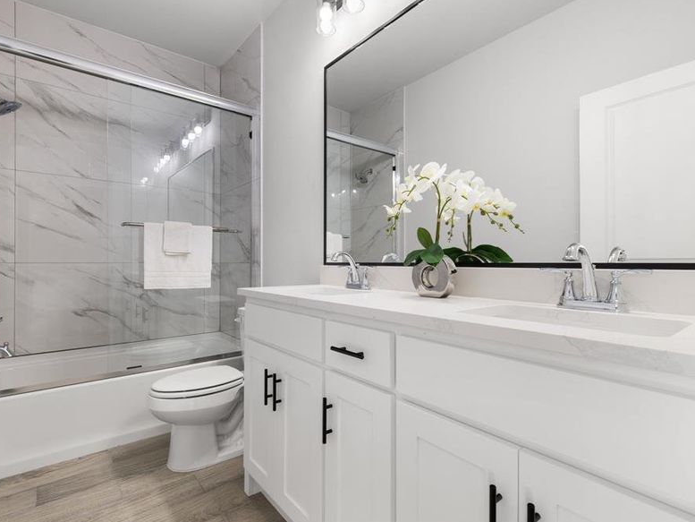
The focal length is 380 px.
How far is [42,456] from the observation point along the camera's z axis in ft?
5.64

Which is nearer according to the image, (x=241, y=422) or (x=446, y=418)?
(x=446, y=418)

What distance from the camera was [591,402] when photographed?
577mm

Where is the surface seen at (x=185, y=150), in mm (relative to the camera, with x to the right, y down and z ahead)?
(-1052, -713, 2405)

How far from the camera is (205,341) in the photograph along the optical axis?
244cm

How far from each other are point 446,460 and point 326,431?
408 mm

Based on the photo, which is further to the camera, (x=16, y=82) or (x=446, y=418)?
(x=16, y=82)

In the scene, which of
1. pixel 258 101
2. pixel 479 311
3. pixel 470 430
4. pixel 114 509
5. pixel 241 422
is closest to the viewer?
pixel 470 430

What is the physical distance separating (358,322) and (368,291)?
0.58m

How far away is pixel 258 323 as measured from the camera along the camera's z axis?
145 cm

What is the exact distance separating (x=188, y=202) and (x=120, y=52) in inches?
48.8

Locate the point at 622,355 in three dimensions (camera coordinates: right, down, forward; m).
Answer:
(0.39, 0.13, 0.54)

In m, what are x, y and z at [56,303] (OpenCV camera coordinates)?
(-1.73, 0.25, 2.19)

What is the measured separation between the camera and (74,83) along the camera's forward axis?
7.20ft

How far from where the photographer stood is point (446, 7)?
1371 mm

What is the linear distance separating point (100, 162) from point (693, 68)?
267 cm

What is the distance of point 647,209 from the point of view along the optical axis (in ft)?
3.06

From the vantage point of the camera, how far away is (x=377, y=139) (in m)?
1.65

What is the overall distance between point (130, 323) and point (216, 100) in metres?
1.47

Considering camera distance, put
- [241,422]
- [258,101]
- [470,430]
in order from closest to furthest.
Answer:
[470,430], [241,422], [258,101]

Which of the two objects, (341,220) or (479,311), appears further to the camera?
(341,220)

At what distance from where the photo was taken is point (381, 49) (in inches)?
63.6

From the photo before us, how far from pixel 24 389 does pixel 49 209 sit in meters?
1.07
